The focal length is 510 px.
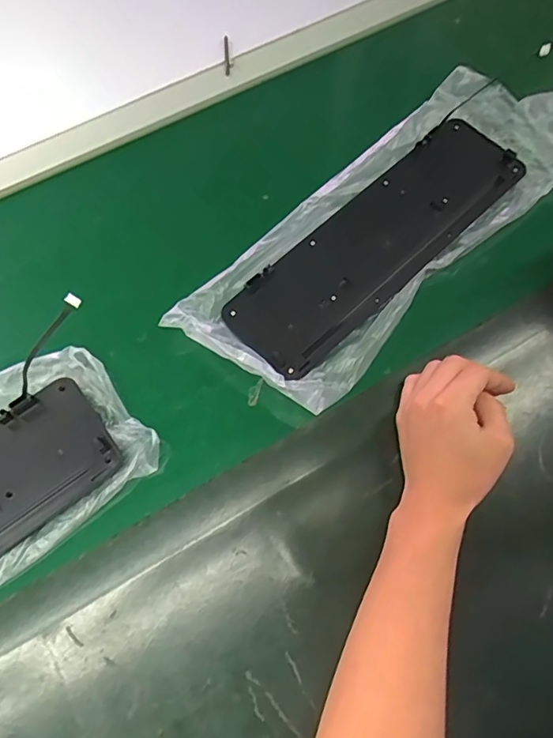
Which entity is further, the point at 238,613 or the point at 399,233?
the point at 399,233

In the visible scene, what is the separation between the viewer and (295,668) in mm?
419

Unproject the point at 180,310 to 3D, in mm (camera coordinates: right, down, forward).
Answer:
(-93, -56, 497)

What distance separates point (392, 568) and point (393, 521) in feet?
0.128

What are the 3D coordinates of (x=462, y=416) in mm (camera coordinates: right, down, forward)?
(147, 37, 406)

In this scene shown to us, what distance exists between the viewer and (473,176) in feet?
1.817

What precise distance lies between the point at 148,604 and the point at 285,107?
1211 mm

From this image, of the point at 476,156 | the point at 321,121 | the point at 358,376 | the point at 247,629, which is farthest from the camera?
the point at 321,121

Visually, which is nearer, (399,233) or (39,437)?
(39,437)

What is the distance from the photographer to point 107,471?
1.499ft

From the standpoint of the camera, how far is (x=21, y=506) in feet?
1.470

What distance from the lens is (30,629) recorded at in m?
0.426

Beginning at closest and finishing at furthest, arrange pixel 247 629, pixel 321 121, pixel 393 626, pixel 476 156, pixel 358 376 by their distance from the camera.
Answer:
1. pixel 393 626
2. pixel 247 629
3. pixel 358 376
4. pixel 476 156
5. pixel 321 121

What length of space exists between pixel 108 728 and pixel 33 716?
60mm

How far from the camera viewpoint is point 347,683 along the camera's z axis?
14.47 inches

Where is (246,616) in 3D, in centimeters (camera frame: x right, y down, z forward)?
(-2.5, 20.7, 42.9)

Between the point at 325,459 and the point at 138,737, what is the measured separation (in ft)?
0.874

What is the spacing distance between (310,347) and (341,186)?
7.26 inches

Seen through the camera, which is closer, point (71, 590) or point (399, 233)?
point (71, 590)

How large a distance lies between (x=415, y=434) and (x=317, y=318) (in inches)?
6.27

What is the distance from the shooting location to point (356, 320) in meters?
0.518

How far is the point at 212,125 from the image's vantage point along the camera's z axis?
1.520m

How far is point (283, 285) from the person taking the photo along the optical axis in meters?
0.519
